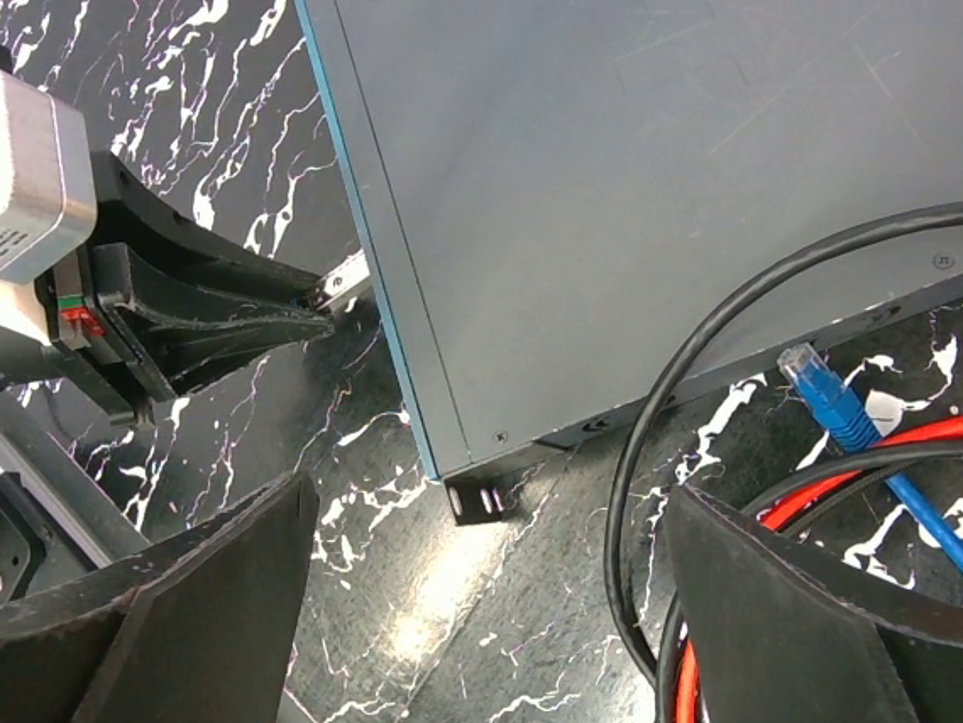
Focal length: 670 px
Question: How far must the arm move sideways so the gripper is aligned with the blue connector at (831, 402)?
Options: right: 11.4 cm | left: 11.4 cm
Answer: right: 11.4 cm

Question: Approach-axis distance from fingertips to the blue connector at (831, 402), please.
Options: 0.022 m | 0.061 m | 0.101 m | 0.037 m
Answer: 0.061 m

